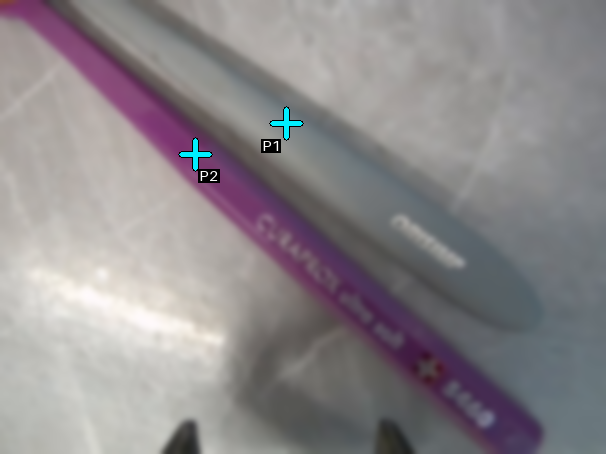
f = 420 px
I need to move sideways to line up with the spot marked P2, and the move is 2.3 centimeters to the left.
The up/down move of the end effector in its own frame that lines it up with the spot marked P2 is 5.3 centimeters up.
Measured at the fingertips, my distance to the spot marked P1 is 6.9 centimeters.
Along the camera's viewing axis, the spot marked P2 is 10.0 centimeters out.
